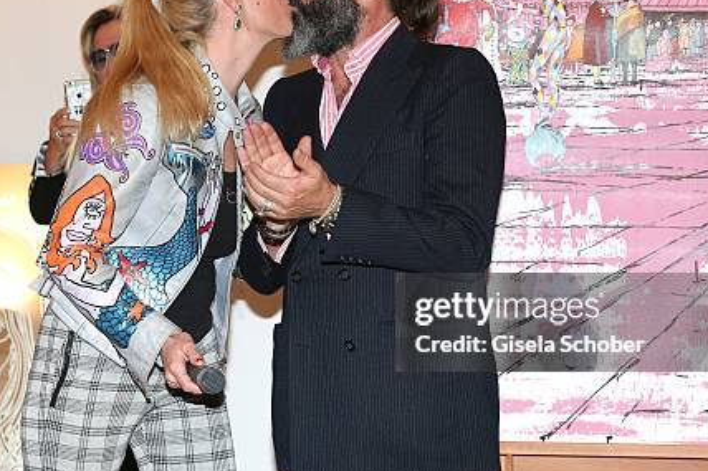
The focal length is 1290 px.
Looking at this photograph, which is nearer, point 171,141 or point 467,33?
point 171,141

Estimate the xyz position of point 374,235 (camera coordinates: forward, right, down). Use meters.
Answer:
(2.21, 0.04, 0.00)

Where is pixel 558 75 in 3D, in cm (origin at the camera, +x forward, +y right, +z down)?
(325, 51, -40)

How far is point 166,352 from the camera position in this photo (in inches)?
84.6

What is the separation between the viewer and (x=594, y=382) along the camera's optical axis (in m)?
3.26

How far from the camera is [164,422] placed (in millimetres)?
2369

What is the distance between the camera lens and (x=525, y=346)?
329cm

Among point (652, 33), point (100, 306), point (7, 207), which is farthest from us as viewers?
point (7, 207)

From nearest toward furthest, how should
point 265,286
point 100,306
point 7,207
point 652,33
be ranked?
1. point 100,306
2. point 265,286
3. point 652,33
4. point 7,207

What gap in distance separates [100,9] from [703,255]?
190cm

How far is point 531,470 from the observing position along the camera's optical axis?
3292mm

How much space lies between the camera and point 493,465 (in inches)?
91.6

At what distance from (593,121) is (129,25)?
136cm

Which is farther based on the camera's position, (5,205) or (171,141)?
(5,205)

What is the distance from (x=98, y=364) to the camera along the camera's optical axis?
2.25 metres

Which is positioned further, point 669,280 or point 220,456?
point 669,280

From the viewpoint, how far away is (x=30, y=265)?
3922mm

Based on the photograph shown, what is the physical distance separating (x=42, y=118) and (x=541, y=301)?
1.80 metres

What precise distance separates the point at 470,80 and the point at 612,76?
1.00 metres

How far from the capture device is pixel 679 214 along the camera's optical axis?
3218 mm

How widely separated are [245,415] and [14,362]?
85cm

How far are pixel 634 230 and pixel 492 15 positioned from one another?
0.65m

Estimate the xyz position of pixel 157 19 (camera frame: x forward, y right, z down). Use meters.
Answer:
(2.36, -0.36, -0.40)
